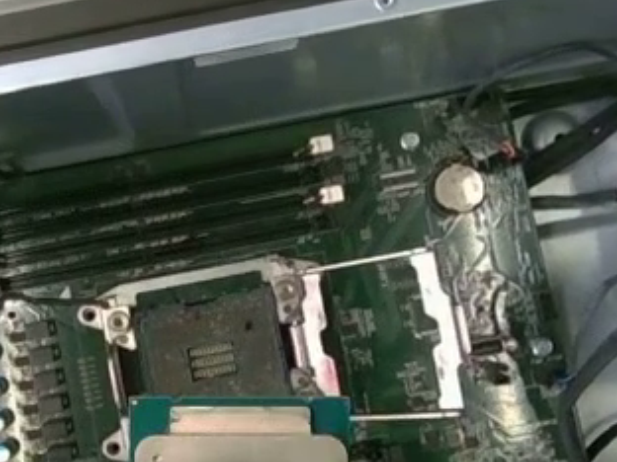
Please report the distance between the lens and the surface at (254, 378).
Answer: Roughly 32.1 centimetres.
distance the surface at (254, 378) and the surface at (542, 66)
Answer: Roughly 17.4 centimetres.
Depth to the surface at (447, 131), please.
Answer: Roughly 34.3 centimetres.
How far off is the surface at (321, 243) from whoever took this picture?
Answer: Roughly 33.2 centimetres.
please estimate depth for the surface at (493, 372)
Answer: Roughly 33.7 centimetres.
